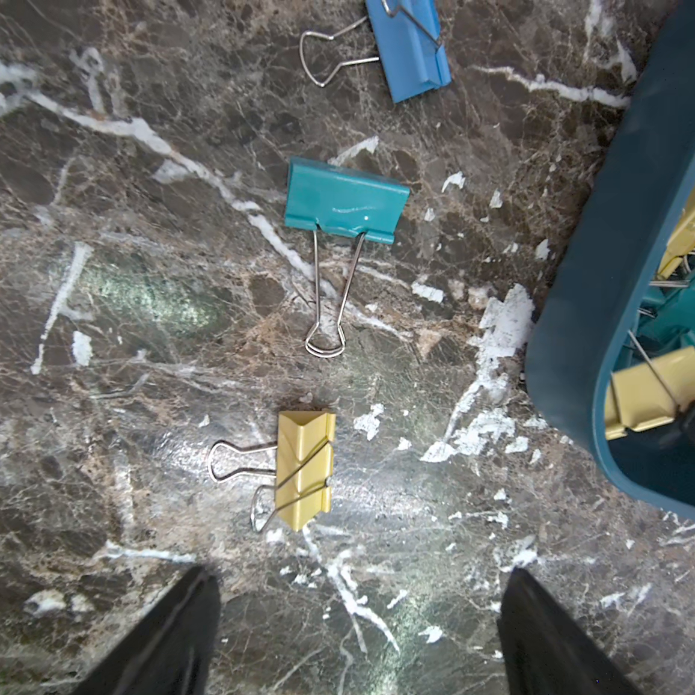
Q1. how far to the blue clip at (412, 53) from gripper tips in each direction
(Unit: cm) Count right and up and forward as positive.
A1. (2.3, 11.8, 13.8)

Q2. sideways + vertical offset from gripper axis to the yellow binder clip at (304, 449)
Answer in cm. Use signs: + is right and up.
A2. (-2.4, -2.9)

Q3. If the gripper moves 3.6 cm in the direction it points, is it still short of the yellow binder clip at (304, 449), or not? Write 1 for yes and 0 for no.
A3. 1

